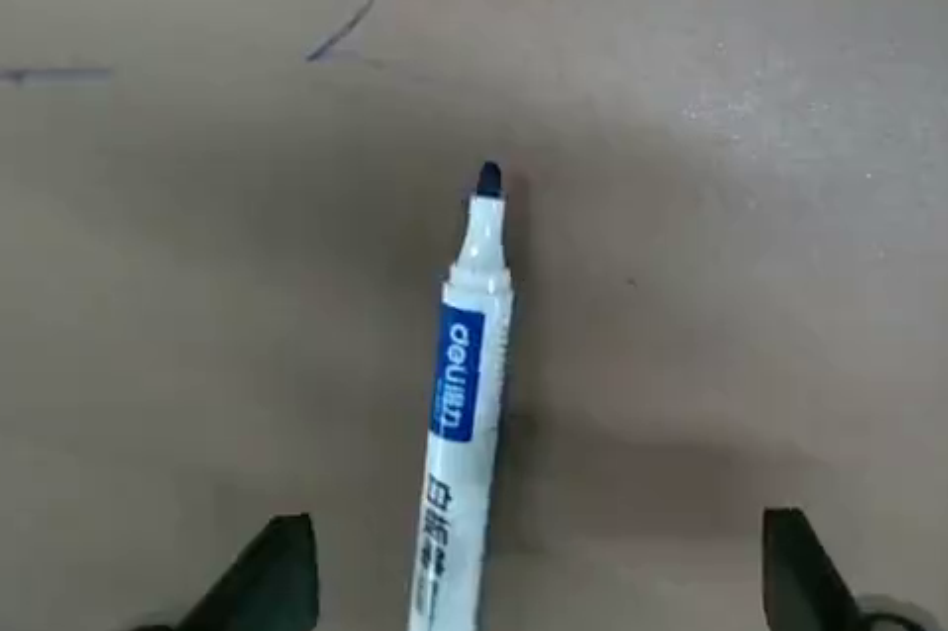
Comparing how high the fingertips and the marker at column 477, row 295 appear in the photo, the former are lower.
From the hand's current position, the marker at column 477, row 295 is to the left.
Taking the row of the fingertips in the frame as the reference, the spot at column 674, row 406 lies above it.
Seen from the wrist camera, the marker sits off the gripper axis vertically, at 4.4 cm up.
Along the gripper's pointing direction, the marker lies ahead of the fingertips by 0.8 cm.
